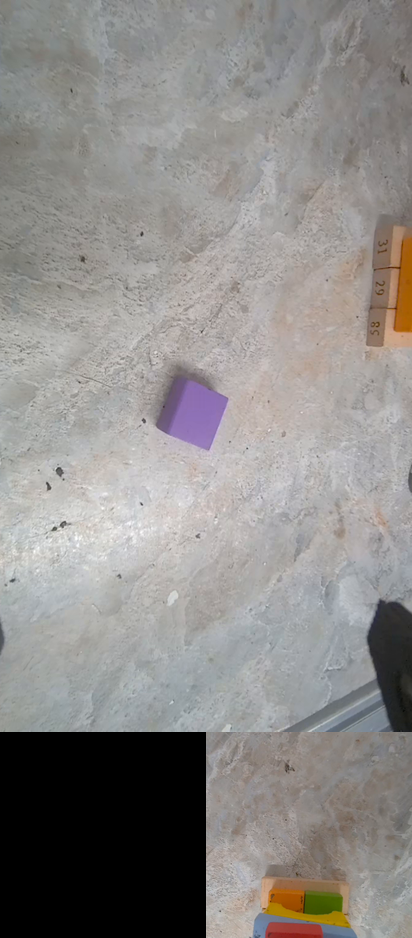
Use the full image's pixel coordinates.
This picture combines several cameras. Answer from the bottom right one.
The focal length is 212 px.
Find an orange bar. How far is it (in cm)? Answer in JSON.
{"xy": [286, 900], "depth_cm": 16.7}
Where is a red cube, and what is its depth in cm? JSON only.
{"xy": [294, 932], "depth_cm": 11.2}
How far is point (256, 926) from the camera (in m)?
0.12
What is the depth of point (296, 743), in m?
0.19
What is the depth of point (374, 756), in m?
0.19
